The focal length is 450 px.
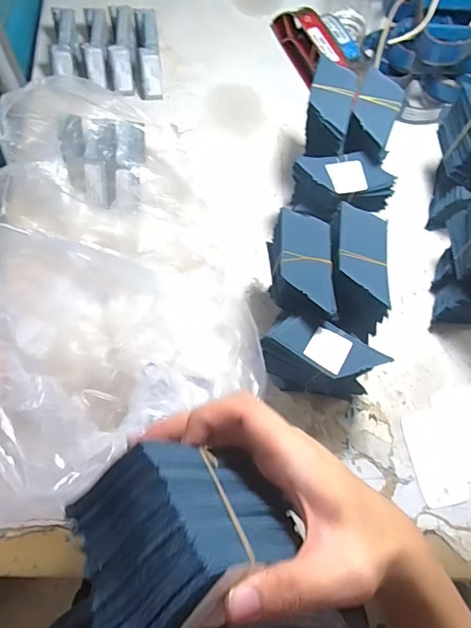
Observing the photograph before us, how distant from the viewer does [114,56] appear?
648 mm

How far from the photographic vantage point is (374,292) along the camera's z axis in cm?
41.4

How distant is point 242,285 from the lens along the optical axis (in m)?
0.574

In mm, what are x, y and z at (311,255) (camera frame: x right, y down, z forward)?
(74, -57, 434)

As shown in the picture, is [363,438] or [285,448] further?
[363,438]

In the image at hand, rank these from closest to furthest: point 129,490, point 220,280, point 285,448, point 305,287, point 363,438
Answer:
point 129,490 → point 285,448 → point 305,287 → point 363,438 → point 220,280

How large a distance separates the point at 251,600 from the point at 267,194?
0.514 metres

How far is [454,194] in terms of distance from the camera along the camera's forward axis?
1.777 ft

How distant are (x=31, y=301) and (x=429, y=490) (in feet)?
1.670

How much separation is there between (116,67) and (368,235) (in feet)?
1.541

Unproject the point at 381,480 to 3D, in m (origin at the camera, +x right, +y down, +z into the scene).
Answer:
(0.164, 0.188, 0.505)

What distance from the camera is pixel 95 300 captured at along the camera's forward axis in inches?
21.79

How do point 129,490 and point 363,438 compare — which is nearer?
point 129,490

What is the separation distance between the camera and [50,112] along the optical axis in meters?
0.556

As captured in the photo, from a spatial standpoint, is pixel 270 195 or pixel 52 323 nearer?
pixel 52 323

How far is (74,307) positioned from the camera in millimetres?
547

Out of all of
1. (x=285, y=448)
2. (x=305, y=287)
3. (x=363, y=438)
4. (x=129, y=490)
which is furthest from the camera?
(x=363, y=438)

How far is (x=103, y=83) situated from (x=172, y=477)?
635 millimetres

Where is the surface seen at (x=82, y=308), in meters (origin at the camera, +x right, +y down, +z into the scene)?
(-0.187, -0.007, 0.548)

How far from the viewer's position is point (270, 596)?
19.6 cm

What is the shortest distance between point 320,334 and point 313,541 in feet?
0.754

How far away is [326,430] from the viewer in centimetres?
52.4

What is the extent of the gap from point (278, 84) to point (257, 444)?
607 millimetres
